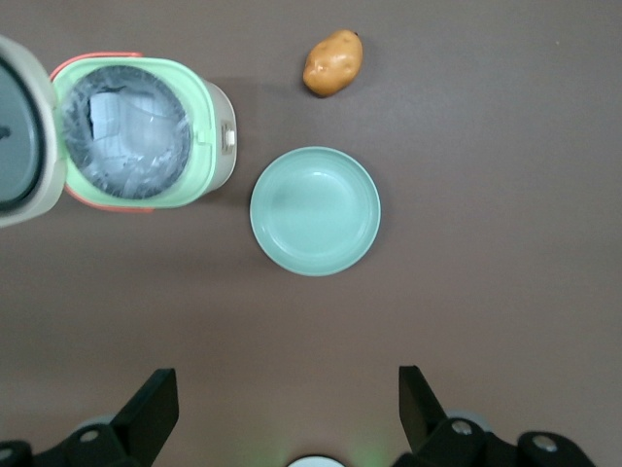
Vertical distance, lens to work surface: 58.6cm
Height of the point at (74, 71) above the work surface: 17.8cm
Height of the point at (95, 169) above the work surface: 17.7cm
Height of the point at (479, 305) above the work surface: 0.0cm
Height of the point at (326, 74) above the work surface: 5.3cm
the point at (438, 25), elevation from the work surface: 0.0cm
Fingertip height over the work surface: 44.7cm
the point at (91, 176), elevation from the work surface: 17.7cm
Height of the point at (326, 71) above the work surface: 5.3cm
